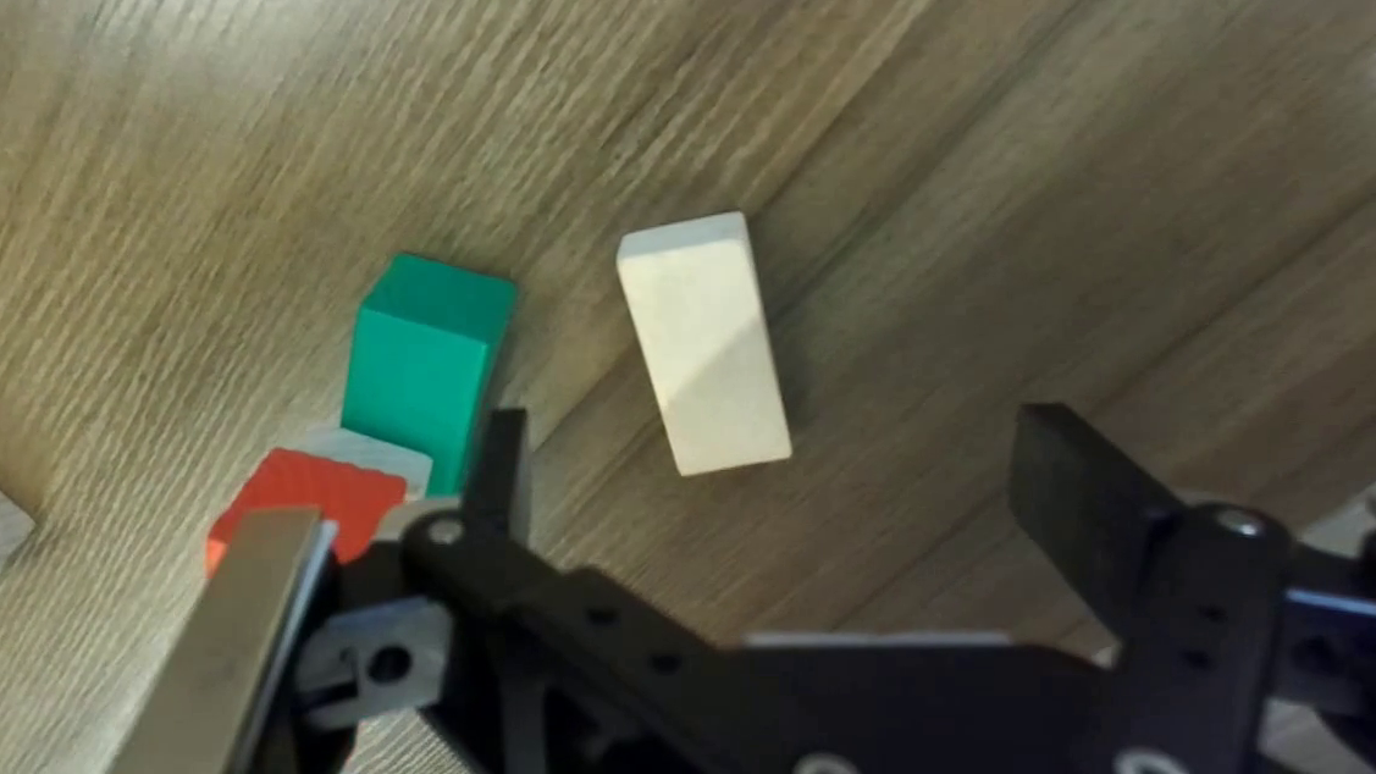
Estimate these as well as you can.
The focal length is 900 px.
How broad is the wooden block at (685, 263)? Report lengths in centimetres. Reply in plain English.
Roughly 2.8 cm.
Checking: how far is the wooden block at (685, 263) from my camera right now? Report lengths in centimetres. Reply in plain English.
Roughly 19.3 cm.
